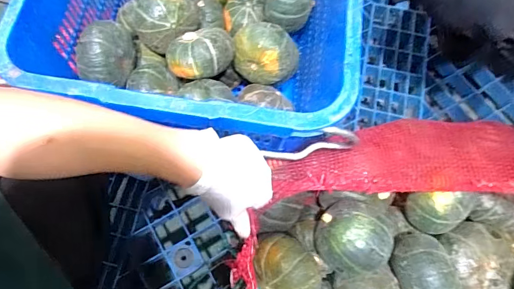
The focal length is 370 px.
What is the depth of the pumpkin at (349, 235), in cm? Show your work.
Edge pixels: (314, 235), (394, 235)
Physical size ~ 9.3 cm
Size in the image = 394 - 314 = 80 px
Depth = focal length * physical size / size in the image = 370 * 9.3 / 80 = 43.0 cm
